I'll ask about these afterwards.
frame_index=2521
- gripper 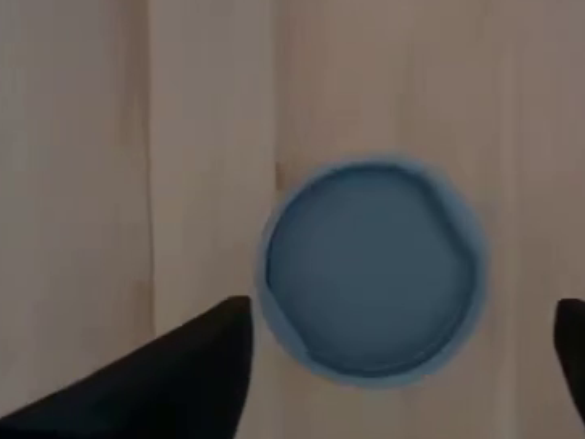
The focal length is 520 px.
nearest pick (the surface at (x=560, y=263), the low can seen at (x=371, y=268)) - the low can seen at (x=371, y=268)
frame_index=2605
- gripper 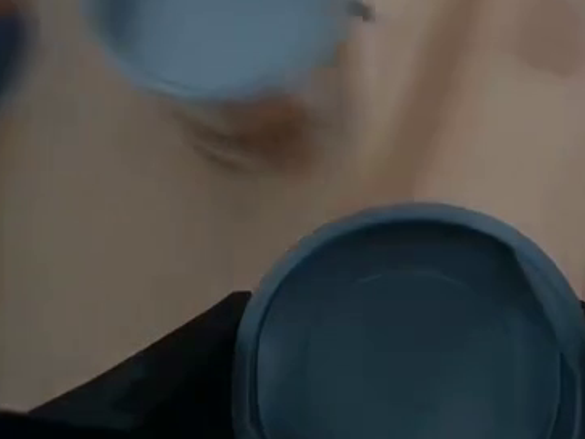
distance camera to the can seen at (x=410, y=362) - 3.7 inches
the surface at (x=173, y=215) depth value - 13.2 inches
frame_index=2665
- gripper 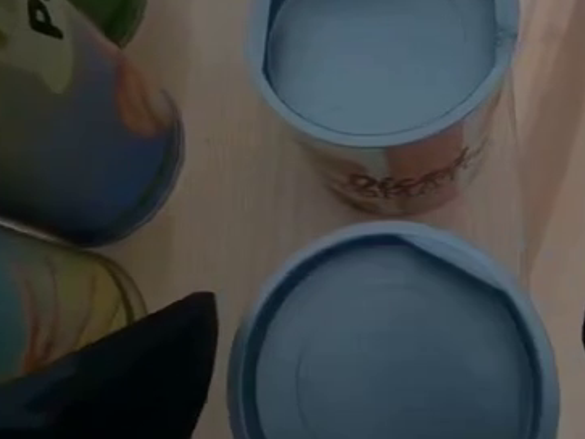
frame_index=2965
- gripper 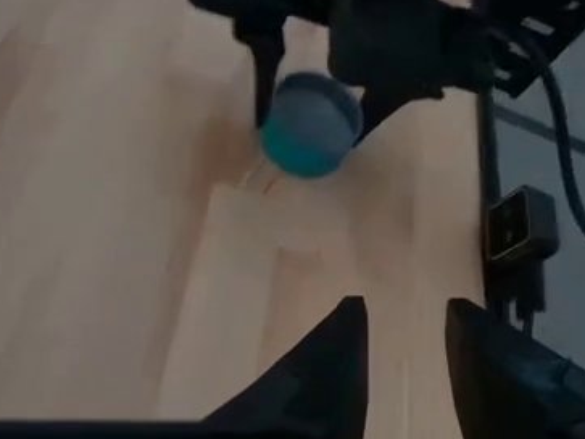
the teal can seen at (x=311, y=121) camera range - 13.6 inches
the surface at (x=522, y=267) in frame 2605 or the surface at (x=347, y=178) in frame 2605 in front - the surface at (x=522, y=267) in frame 2605
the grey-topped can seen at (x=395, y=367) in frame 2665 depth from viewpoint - 3.8 inches
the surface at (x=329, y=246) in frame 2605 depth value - 3.7 inches
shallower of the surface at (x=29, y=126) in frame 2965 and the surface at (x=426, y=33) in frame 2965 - the surface at (x=426, y=33) in frame 2965
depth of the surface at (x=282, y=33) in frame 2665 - 5.0 inches
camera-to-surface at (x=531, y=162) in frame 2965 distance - 66.6 inches
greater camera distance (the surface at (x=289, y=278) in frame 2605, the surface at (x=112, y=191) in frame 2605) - the surface at (x=112, y=191) in frame 2605
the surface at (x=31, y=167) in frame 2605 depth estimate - 14.1 inches
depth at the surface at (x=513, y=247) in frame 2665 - 6.0 inches
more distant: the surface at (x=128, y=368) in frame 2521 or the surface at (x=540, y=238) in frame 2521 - the surface at (x=540, y=238) in frame 2521
